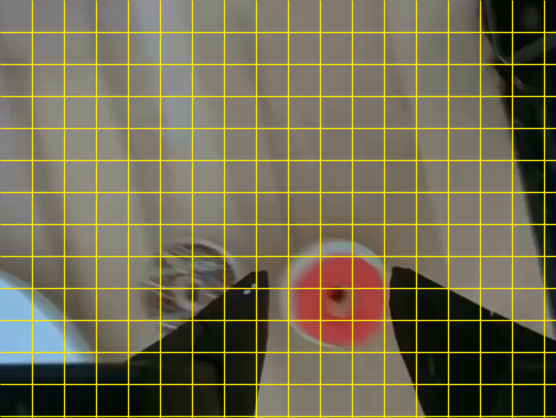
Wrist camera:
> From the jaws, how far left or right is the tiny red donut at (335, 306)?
0.9 cm to the right
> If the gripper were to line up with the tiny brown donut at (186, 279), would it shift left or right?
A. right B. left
B.
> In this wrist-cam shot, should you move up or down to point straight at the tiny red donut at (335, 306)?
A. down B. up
A.
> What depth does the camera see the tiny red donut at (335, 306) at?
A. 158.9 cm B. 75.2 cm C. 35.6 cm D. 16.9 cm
D.
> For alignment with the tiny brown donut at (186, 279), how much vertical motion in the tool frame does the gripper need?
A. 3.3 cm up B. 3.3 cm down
B.
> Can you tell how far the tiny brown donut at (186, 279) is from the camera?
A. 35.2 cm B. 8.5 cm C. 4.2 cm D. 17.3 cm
D.
